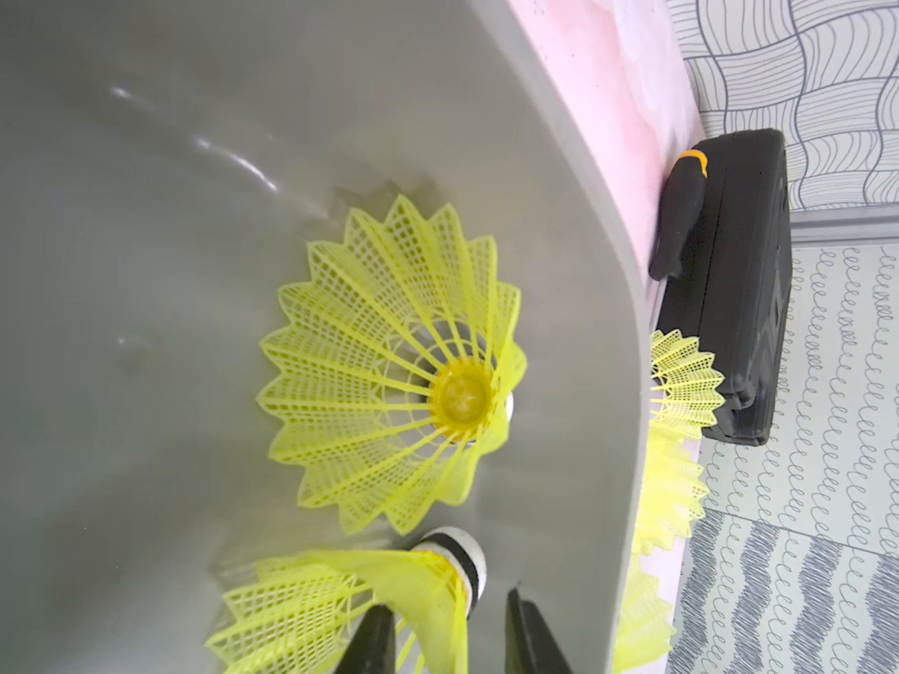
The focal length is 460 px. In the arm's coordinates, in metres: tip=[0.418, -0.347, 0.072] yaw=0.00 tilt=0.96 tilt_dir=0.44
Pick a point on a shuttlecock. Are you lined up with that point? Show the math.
Shuttlecock: at (308, 597)
Where the gripper would land if it went straight down: (343, 575)
Gap right in the image ≈ -0.007 m
Gap up in the image ≈ -0.004 m
Image right, in the arm's axes = (cos(yaw), sin(yaw)) = (cos(0.00), sin(0.00)) = (1.000, 0.000)
Image up, in the arm's axes = (-sin(yaw), cos(yaw)) = (0.000, 1.000)
Move = gap right × image right + gap up × image up = -0.007 × (1.000, 0.000) + (-0.004) × (0.000, 1.000) = (-0.007, -0.004) m
New position = tip + move = (0.418, -0.347) + (-0.007, -0.004) = (0.411, -0.351) m
Distance to move = √((-0.007)² + (-0.004)²) = 0.008 m
Lined up (within 0.02 m)? 0.008 < 0.02, so yes
